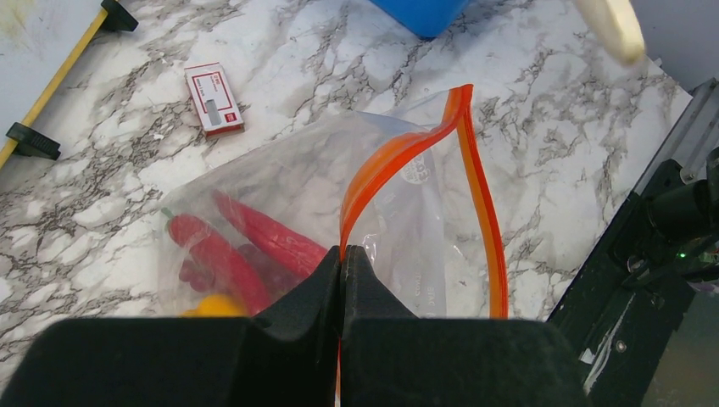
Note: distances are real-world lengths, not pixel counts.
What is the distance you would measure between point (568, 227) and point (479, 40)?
271 millimetres

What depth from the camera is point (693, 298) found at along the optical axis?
0.435m

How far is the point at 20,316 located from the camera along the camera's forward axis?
10.77 inches

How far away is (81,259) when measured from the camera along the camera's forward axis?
29.5cm

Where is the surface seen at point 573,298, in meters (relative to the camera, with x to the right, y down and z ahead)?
(0.230, 0.099, 0.398)

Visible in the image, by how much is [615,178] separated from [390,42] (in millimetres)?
337

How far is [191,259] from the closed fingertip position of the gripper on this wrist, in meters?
0.201

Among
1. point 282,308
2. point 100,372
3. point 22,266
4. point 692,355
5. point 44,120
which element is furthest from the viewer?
point 692,355

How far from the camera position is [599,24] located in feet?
0.403

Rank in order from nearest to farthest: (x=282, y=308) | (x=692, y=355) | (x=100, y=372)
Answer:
(x=100, y=372) → (x=282, y=308) → (x=692, y=355)

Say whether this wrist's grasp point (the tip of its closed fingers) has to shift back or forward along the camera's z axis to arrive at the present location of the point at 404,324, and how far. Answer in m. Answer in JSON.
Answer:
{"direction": "back", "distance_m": 0.115}

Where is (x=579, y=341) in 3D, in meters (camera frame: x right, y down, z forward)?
(0.228, 0.140, 0.383)

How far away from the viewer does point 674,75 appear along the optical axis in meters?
0.610

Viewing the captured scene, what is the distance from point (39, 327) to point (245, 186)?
188mm

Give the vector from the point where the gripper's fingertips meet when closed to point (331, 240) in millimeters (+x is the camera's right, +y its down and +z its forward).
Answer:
(-22, 12, 203)

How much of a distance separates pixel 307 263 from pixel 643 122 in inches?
21.05

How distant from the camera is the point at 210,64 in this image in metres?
0.364

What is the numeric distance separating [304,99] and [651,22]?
58.4cm

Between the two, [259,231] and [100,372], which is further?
[259,231]

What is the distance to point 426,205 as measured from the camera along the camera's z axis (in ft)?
1.262

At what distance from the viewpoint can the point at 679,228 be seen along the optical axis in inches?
16.68

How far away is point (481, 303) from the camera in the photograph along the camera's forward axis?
37.0 centimetres

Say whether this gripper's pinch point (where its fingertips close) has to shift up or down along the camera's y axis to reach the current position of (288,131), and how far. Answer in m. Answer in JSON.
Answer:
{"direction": "up", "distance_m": 0.097}

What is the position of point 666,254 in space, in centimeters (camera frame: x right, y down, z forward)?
(36.9, 5.7, 44.2)

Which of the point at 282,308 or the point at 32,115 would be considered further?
the point at 32,115

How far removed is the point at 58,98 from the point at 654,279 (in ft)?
2.145

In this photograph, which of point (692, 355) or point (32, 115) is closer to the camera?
point (32, 115)
